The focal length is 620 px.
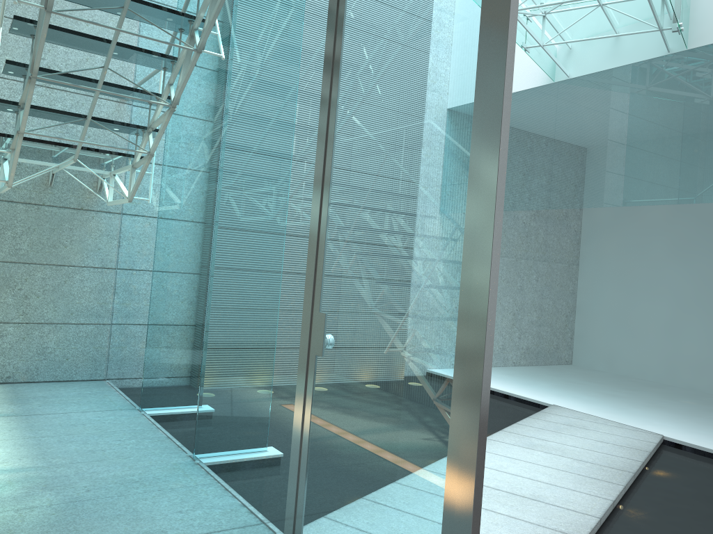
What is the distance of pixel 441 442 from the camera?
152cm

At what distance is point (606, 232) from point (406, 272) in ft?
20.4

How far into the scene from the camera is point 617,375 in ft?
22.4

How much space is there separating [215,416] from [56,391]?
1.87 m

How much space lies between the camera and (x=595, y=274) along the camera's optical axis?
731 centimetres

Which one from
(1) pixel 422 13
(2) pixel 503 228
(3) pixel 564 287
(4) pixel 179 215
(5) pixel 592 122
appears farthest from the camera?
(3) pixel 564 287

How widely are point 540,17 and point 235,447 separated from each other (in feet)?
12.5

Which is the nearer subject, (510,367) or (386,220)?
(386,220)

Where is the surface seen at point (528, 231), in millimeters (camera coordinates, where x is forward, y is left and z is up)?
(6983, -1942, 156)

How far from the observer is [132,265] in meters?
4.11

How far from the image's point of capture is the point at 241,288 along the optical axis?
2605 mm

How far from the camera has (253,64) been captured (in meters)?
2.72

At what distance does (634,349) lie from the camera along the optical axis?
6818 millimetres

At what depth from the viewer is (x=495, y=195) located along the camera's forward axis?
4.71 feet

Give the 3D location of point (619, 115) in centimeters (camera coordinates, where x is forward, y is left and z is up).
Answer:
(465, -198, 98)

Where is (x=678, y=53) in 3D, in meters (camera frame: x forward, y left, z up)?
(4.31, -2.25, 1.34)

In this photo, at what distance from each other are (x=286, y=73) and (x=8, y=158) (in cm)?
230

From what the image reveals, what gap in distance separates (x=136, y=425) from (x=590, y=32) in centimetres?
430

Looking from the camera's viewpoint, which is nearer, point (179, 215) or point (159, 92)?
point (179, 215)

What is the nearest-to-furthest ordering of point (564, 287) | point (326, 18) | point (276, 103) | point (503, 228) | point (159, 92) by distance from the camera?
point (326, 18) → point (276, 103) → point (159, 92) → point (503, 228) → point (564, 287)

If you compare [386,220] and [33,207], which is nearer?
[386,220]

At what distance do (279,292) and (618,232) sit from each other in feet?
19.1

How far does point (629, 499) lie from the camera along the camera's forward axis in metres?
3.01
